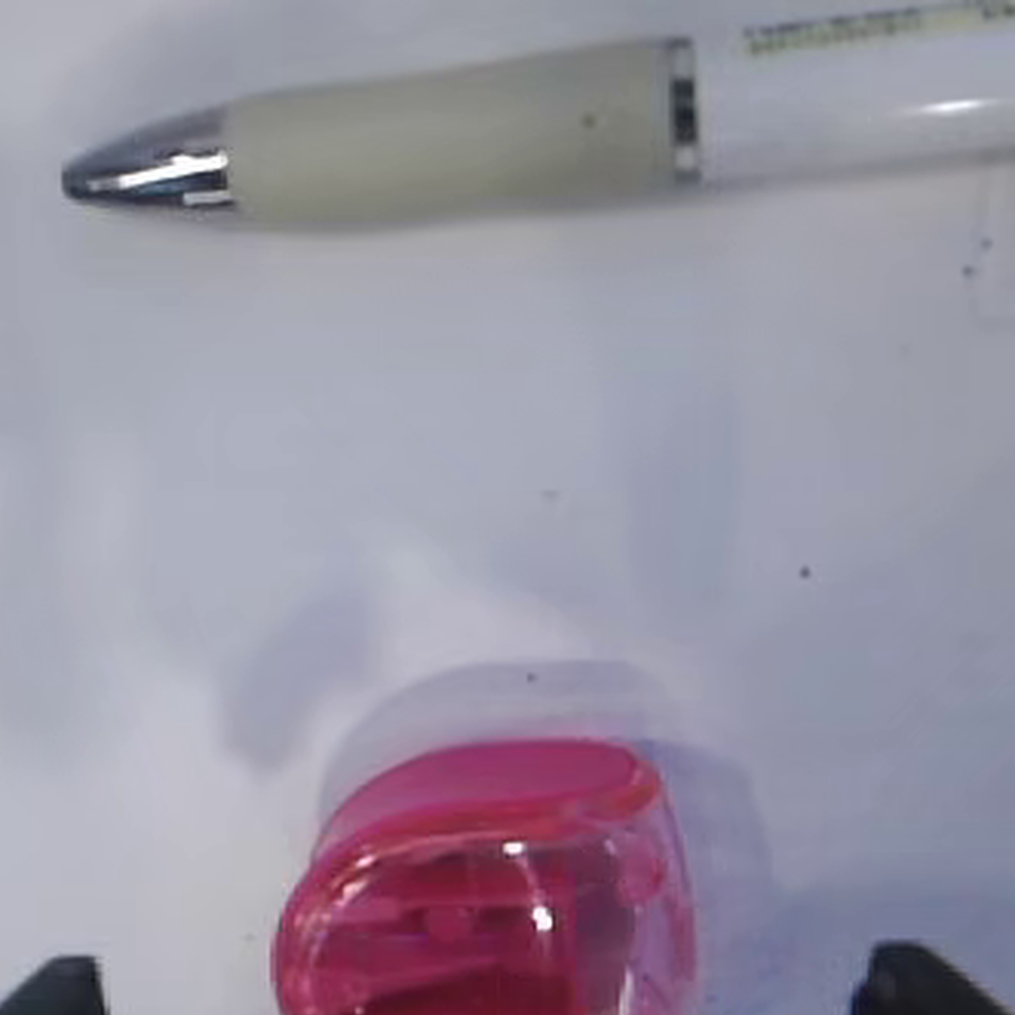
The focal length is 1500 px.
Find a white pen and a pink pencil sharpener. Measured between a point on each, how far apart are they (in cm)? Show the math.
White pen: pixel (574, 124), depth ~ 12.7 cm
Pink pencil sharpener: pixel (498, 933), depth ~ 14.3 cm
Gap in the image plane ~ 7.1 cm
Depth gap = 14.3 - 12.7 = 1.6 cm
Straight-line distance = sqrt(gap in the image plane**2 + depth gap**2) = sqrt(7.1**2 + 1.6**2) = 7.3 cm
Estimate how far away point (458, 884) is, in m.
0.141
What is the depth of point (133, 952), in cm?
16.7
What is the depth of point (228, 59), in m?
0.137
